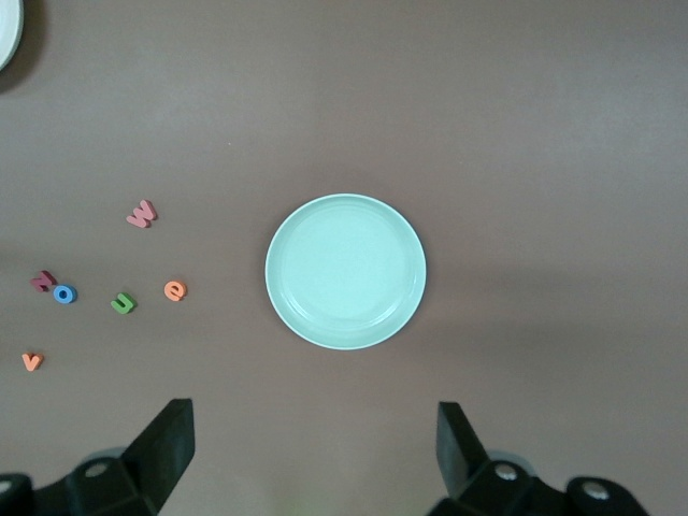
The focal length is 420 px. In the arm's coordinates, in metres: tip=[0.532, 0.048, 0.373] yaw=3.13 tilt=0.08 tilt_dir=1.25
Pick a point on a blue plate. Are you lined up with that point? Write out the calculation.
Blue plate: at (345, 263)
Spot straight below the gripper: (342, 252)
Error right in the picture ≈ 0.004 m
Error up in the picture ≈ -0.015 m
Picture right, in the arm's axes = (cos(yaw), sin(yaw)) = (cos(3.13), sin(3.13)) = (-1.000, 0.012)
Picture up, in the arm's axes = (-sin(yaw), cos(yaw)) = (-0.012, -1.000)
Move = error right × picture right + error up × picture up = 0.004 × (-1.000, 0.012) + (-0.015) × (-0.012, -1.000) = (-0.004, 0.015) m
Target = tip + move = (0.532, 0.048) + (-0.004, 0.015) = (0.528, 0.063) m
Distance to move = √((-0.004)² + 0.015²) = 0.016 m
Lined up (within 0.02 m)? 0.016 < 0.02, so yes
